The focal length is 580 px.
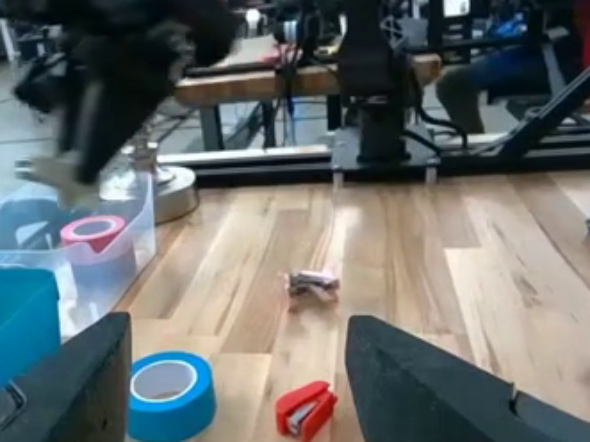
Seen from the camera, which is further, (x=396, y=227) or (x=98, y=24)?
(x=396, y=227)

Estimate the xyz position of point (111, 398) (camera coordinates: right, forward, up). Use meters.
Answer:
(-0.028, 0.084, -0.027)

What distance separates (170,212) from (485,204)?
1.170ft

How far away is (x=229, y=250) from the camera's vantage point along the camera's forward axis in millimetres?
604

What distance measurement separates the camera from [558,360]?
15.95 inches

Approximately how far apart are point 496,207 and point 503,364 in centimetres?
28.9

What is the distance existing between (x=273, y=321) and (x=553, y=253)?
260 mm

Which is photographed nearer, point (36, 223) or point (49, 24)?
point (49, 24)

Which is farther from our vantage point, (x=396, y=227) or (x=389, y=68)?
(x=389, y=68)

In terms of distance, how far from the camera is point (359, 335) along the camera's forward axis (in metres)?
0.103

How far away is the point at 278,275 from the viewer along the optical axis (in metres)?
0.543

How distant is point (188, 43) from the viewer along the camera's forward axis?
1.027 ft

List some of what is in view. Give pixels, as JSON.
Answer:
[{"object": "pink tape roll", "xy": [88, 234]}]

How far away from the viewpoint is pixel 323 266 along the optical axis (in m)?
0.557

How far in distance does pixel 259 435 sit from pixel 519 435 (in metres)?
0.303

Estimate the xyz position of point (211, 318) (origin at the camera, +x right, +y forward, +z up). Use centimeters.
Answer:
(-7.1, 47.8, -8.2)

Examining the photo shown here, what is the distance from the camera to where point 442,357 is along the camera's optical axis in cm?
8.9

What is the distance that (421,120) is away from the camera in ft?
2.625
